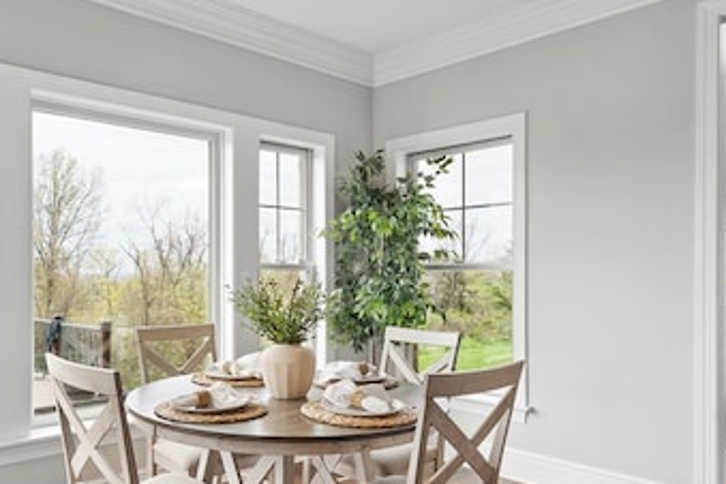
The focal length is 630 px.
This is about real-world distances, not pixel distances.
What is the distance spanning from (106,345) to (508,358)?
242cm

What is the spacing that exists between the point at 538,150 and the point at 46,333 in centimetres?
289

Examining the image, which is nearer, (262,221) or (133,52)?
(133,52)

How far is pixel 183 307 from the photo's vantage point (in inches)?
142

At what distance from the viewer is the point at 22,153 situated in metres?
2.78

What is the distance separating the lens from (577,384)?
3.65 m

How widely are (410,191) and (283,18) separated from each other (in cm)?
132

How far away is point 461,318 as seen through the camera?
4.36 m

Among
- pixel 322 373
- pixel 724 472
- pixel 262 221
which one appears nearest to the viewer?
pixel 322 373

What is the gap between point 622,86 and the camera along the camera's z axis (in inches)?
141

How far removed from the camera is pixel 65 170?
122 inches

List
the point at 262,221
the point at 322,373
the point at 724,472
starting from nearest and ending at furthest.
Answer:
the point at 322,373, the point at 724,472, the point at 262,221

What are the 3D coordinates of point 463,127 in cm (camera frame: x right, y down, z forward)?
(61, -71, 419)

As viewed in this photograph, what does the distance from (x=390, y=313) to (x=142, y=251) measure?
158 centimetres

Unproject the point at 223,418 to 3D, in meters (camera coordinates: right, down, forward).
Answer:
(-0.43, 0.54, 1.86)

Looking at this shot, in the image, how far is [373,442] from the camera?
1.79m

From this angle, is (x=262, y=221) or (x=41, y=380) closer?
(x=41, y=380)

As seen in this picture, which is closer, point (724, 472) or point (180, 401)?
point (180, 401)

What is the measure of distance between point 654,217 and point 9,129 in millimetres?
3151

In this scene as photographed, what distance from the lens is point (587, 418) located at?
360 centimetres

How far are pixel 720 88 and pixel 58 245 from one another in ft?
10.7

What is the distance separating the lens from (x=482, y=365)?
165 inches

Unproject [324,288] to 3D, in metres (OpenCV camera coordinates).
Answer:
(-0.28, 0.32, 4.31)
